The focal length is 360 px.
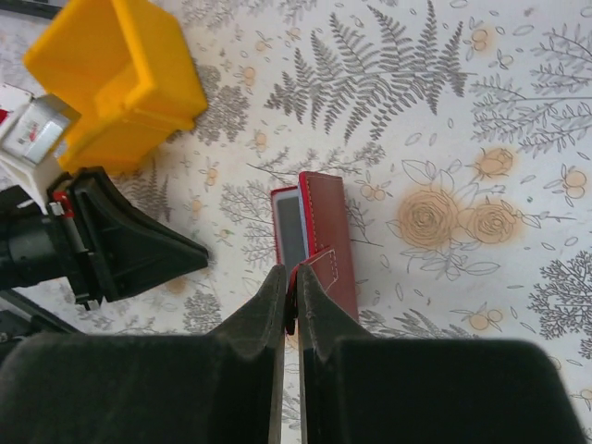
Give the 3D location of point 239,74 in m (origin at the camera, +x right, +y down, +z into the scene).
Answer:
(-0.051, -0.135, 0.323)

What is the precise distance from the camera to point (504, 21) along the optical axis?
228 mm

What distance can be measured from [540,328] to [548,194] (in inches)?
3.34

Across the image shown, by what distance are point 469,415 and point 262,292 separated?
0.276ft

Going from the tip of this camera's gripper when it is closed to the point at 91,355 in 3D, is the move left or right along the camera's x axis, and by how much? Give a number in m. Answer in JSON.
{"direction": "left", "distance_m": 0.017}

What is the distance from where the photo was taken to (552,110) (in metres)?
0.22

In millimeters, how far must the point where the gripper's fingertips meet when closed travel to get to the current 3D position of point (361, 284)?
144

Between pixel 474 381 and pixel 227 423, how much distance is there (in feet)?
0.08

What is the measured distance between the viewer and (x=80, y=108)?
1.292ft

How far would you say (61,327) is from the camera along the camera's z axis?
468 millimetres

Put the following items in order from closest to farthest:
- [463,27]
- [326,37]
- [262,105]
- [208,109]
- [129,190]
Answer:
[463,27] < [326,37] < [262,105] < [208,109] < [129,190]

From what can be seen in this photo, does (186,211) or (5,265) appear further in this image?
(186,211)

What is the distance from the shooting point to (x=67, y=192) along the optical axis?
0.25 m

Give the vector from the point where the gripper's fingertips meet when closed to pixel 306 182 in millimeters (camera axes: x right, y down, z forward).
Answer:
(7, -42, 40)

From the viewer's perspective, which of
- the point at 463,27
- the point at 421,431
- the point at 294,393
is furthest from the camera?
the point at 463,27

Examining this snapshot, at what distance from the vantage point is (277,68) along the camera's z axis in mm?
305

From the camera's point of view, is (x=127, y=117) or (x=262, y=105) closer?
(x=127, y=117)

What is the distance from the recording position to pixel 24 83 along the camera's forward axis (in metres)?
0.48

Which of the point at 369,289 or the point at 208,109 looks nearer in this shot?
the point at 369,289

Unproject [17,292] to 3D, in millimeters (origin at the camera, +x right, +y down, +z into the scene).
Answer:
(-407, 98, 522)

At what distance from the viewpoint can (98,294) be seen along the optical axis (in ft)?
0.93

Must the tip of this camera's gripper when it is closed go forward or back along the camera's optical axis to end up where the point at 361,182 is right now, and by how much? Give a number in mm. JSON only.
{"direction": "forward", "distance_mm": 128}

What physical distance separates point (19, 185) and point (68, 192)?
0.03 m

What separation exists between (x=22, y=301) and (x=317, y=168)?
1.601 feet

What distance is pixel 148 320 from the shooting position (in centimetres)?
39.3

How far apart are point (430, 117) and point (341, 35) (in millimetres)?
95

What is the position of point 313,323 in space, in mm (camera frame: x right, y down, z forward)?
(4, 23, 86)
